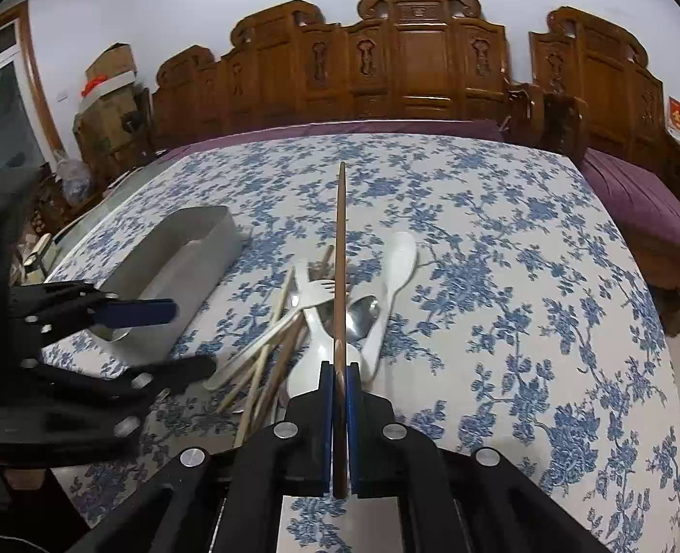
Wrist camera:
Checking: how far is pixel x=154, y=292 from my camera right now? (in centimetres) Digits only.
32.5

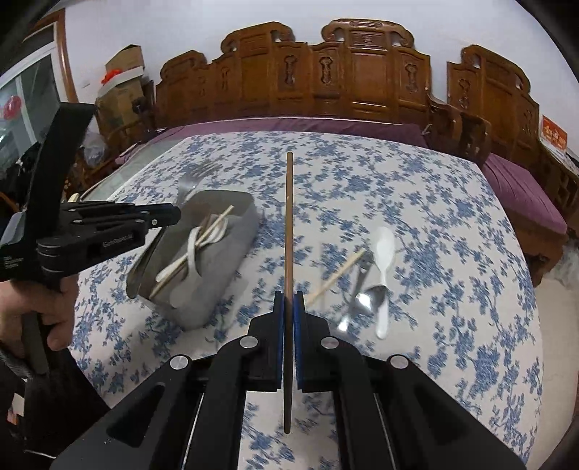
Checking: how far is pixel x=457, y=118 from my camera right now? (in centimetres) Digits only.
46.9

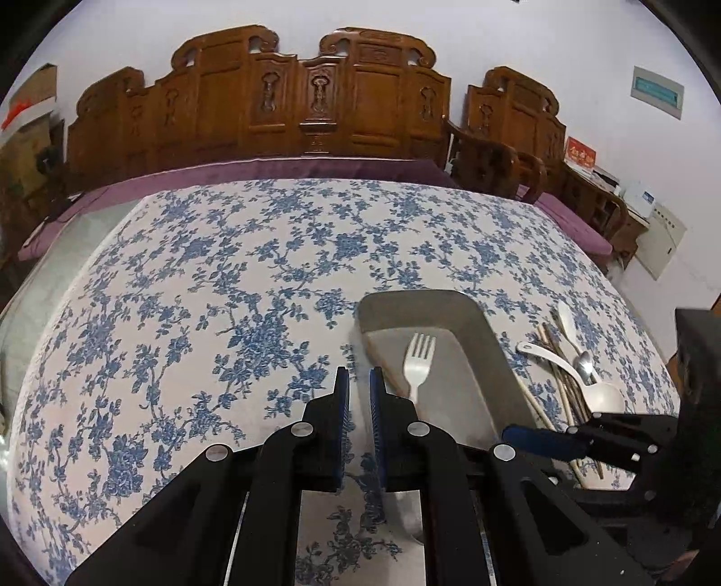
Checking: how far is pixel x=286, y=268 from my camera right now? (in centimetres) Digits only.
34.3

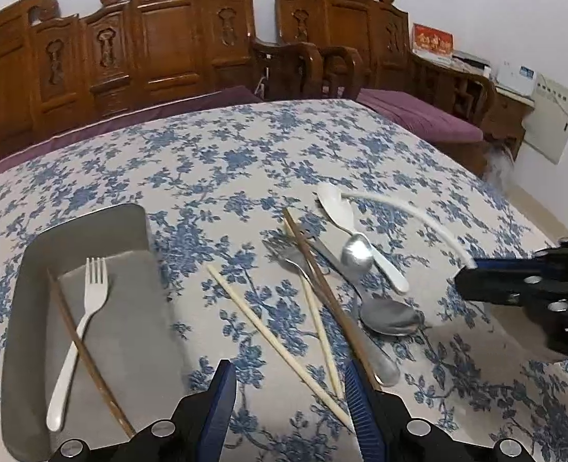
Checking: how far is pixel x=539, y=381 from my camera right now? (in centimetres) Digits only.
18.3

